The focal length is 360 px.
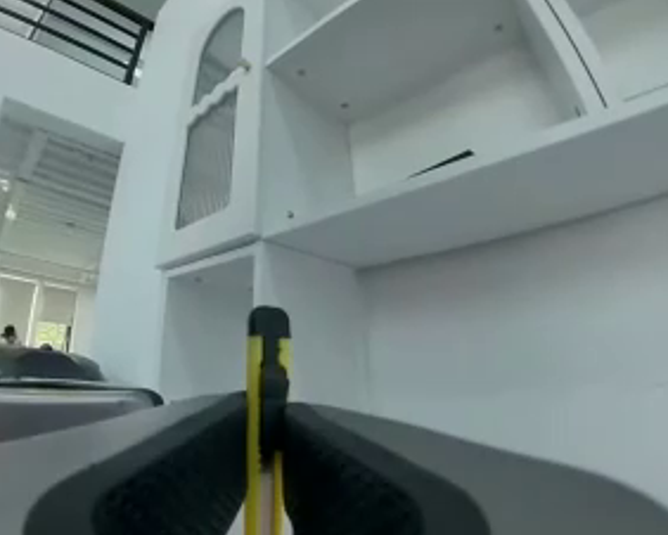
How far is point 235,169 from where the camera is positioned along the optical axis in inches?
19.68

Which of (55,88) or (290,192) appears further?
(55,88)

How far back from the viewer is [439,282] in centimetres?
54.5

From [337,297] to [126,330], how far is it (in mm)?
1057

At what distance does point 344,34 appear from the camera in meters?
0.475

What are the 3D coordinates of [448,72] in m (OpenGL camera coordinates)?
(0.211, 0.334, -0.565)

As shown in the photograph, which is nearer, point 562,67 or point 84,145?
point 562,67

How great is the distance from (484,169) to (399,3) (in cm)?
31.7

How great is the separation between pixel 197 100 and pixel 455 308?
0.626 metres

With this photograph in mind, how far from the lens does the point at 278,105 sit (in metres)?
0.533

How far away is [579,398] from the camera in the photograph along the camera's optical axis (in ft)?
1.314

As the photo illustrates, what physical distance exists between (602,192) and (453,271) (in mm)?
233

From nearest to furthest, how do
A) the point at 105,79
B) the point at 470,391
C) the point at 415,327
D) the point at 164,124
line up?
the point at 470,391 < the point at 415,327 < the point at 164,124 < the point at 105,79

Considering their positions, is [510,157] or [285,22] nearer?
[510,157]

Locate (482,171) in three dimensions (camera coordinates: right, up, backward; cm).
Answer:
(12.9, 7.9, -29.5)

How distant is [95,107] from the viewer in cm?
166.6

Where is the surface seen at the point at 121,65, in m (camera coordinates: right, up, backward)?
(-1.500, 1.438, -2.013)

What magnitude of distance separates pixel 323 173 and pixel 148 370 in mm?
892

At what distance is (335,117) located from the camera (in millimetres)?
668

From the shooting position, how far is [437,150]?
22.85 inches

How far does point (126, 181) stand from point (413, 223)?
5.565 ft

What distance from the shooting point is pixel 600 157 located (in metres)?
0.277

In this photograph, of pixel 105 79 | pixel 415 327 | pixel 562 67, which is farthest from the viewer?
pixel 105 79
